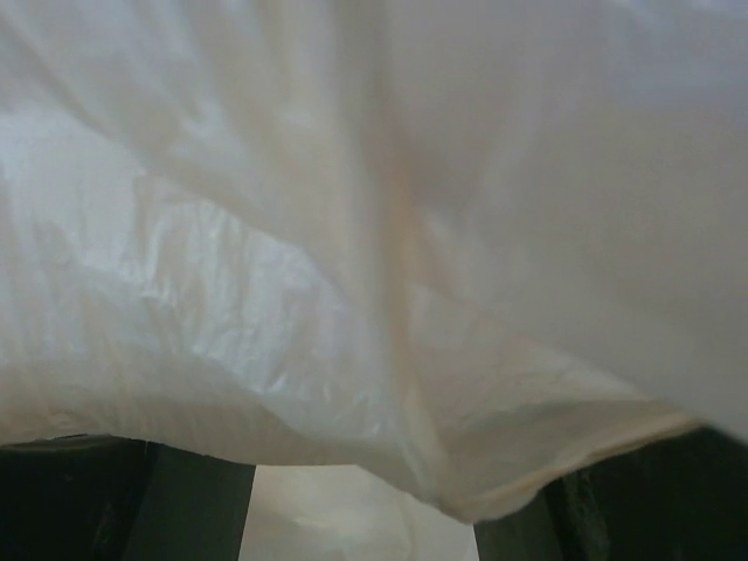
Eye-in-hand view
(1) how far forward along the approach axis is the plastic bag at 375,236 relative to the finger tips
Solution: I'd say 4.3 centimetres.
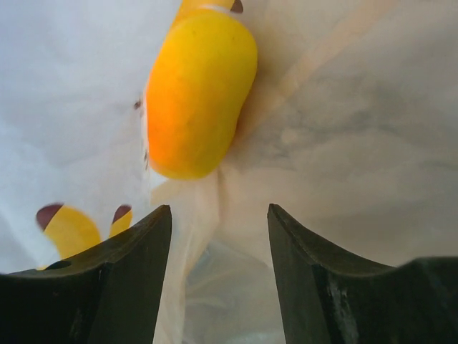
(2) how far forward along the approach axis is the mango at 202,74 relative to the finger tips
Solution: I'd say 3.7 centimetres.
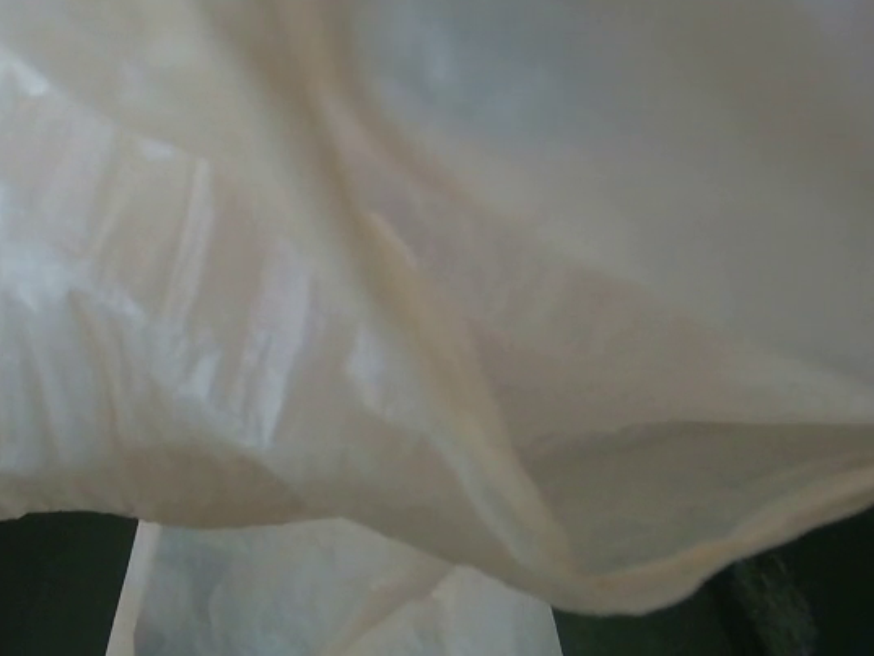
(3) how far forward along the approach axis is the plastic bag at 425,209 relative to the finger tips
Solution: I'd say 4.5 centimetres.
